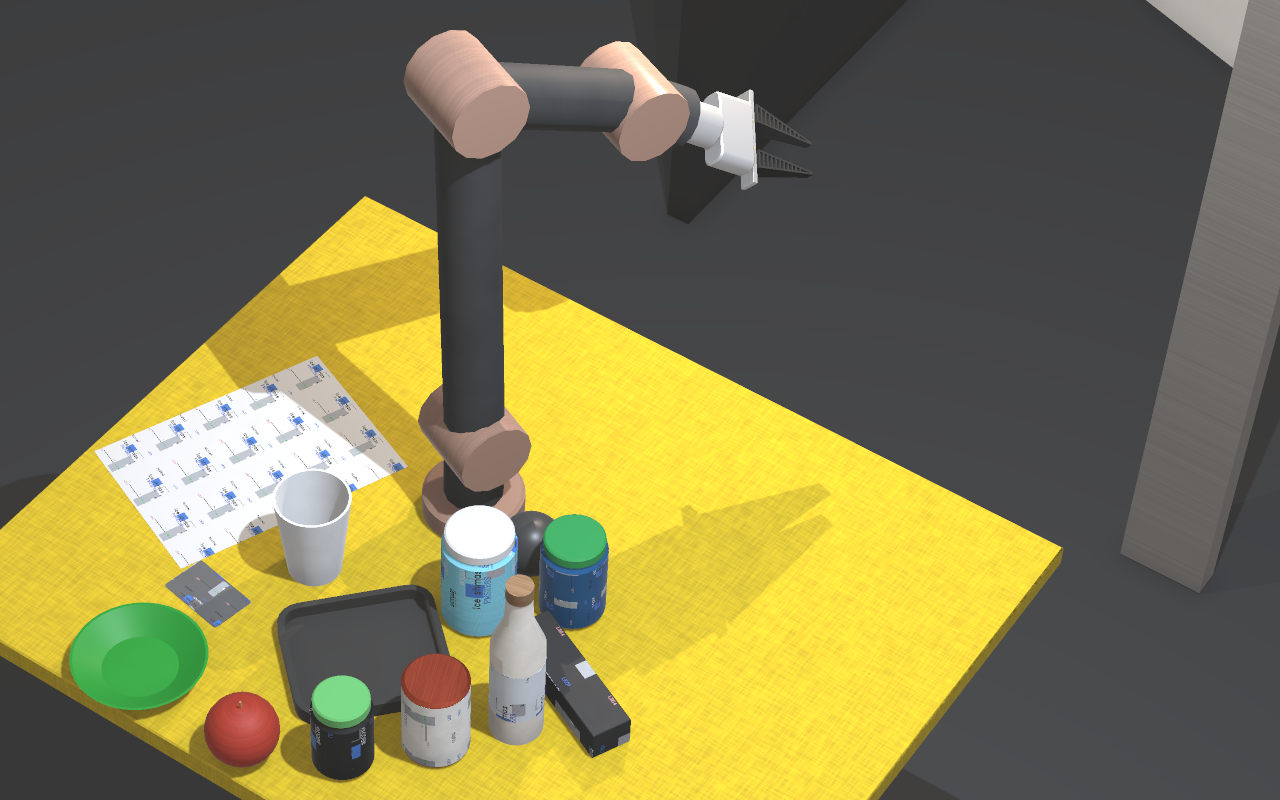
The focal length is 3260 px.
Depth to the card at (x=208, y=593), please. Answer in a sentence.
Along the camera's viewing axis, the card at (x=208, y=593) is 11.9 ft out.
how far the card at (x=208, y=593) from the tray at (x=359, y=642)
Answer in a sentence.
Between the card at (x=208, y=593) and the tray at (x=359, y=642), the distance is 0.6 ft.
Could you tell me how long the jar at (x=573, y=570) is in the real world? Answer in a sentence.
Lengthwise, the jar at (x=573, y=570) comes in at around 0.4 ft.
How long is the can at (x=435, y=710), measured along its longest visible side? Answer in a sentence.
The physical length of the can at (x=435, y=710) comes to roughly 0.4 ft.
